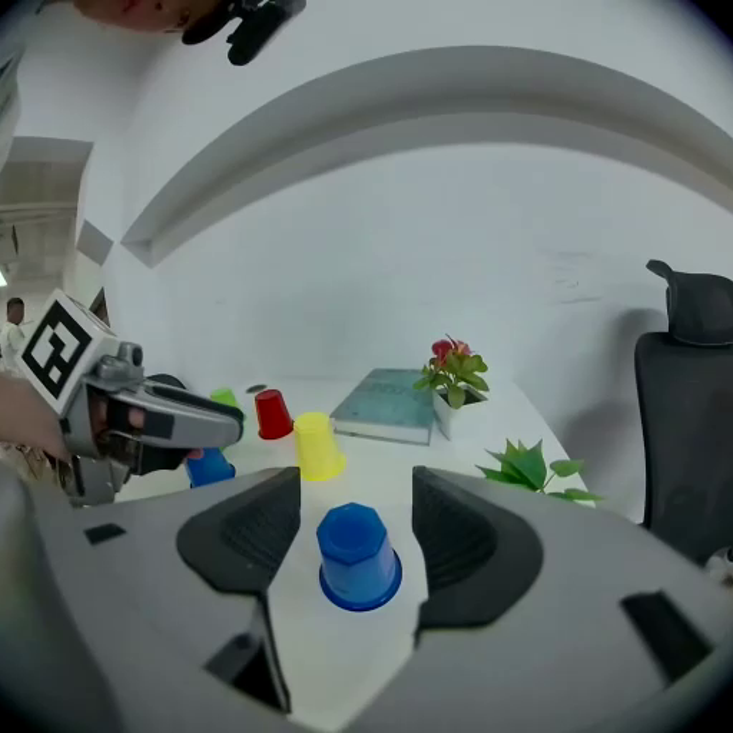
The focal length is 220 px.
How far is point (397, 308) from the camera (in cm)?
51.0
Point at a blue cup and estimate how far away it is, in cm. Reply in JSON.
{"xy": [360, 563], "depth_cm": 10.7}
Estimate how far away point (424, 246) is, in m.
0.444
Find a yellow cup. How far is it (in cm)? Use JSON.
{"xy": [322, 461], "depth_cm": 26.9}
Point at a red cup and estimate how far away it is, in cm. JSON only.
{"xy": [274, 421], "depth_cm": 37.0}
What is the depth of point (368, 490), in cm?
24.8
